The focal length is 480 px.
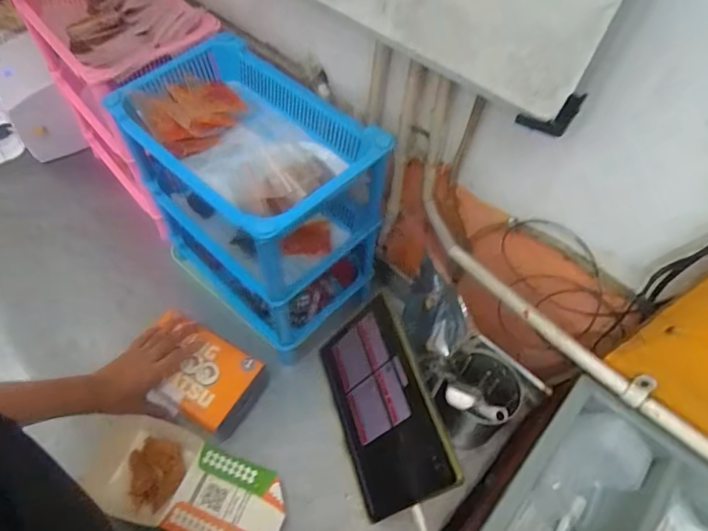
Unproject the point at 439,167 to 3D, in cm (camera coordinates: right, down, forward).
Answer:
(11.2, -13.0, 63.9)

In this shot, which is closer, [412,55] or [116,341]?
[412,55]

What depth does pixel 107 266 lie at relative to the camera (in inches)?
32.63

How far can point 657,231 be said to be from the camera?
513 mm

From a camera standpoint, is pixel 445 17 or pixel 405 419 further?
pixel 405 419

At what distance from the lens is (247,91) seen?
2.096 ft

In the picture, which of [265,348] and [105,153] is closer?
[265,348]

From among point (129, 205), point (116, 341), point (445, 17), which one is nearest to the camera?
point (445, 17)

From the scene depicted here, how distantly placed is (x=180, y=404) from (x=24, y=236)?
1.674ft

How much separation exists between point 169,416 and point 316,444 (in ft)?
0.687

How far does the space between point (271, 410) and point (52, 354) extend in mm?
395

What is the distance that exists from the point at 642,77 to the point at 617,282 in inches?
9.25

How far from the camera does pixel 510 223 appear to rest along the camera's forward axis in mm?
632

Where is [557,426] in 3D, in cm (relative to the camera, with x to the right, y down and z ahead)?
(24.7, 19.7, 59.7)

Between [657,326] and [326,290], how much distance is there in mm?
447

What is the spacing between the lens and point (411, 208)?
0.744m

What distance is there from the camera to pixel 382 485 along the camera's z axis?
592 millimetres

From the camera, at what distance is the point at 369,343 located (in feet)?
2.176

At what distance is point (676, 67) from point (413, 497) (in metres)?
0.503

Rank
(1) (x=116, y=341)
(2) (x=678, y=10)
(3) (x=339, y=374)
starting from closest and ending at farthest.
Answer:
(2) (x=678, y=10)
(3) (x=339, y=374)
(1) (x=116, y=341)

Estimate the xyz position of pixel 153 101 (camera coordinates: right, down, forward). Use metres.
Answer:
(-0.246, -0.200, 0.566)

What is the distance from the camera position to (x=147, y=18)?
2.158ft

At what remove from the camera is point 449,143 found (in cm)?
60.5
